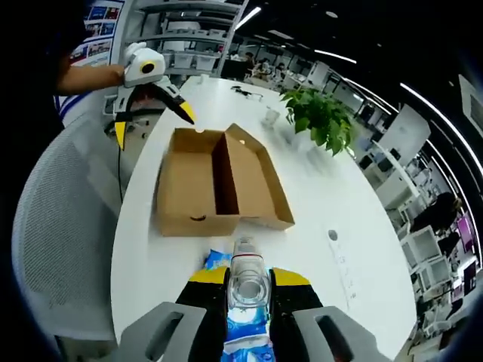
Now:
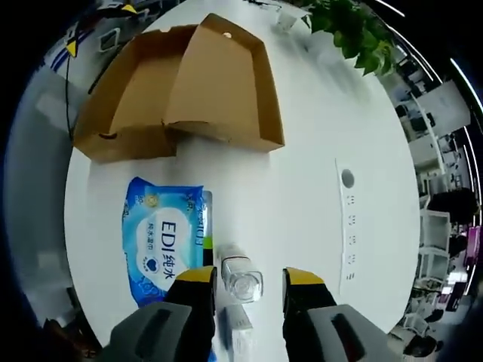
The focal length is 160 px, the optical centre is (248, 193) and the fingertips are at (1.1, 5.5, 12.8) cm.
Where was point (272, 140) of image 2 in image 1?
[287, 221]
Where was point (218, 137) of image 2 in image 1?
[260, 223]
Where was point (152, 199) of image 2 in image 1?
[225, 263]
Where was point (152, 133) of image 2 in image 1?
[229, 220]
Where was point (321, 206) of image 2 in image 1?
[320, 255]
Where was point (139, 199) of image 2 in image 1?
[216, 263]
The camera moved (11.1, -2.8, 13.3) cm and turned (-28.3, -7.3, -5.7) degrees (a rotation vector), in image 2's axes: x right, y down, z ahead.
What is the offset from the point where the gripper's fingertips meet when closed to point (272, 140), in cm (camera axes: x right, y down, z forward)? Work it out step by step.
Match in image 1: (287, 221)
Lens distortion: small
Corrected for the turn = (287, 221) rotated by (28.3, 7.3, 5.7) degrees = (312, 145)
Shift in x = 312 − 272 = 40 px
Pixels from centre = 312 − 248 = 64 px
Depth = (focal length × move right − pixels from centre × move ahead) / shift = (160 × 11.1 − 64 × 13.3) / 40 = (1776 − 851.2) / 40 = 924.8 / 40 = 23.1 cm
Right of the camera ≈ 3.7 cm
Down from the camera ≈ -8.0 cm
Offset = (right, down, depth) − fingertips = (3.7, -8.0, 23.1) − (1.1, 5.5, 12.8) = (2.6, -13.5, 10.3) cm
Would the fingertips close on that exact spot? no
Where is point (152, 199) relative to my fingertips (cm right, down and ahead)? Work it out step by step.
Match in image 1: (225, 263)
Lens distortion: too large to triangulate
Depth by eye ≈ 17.2 cm
Right of the camera ≈ -11.9 cm
Down from the camera ≈ 0.7 cm
Offset = (right, down, depth) − fingertips = (-11.9, 0.7, 17.2) − (1.1, 5.5, 12.8) = (-13.0, -4.8, 4.4) cm
Would the fingertips close on that exact spot? no
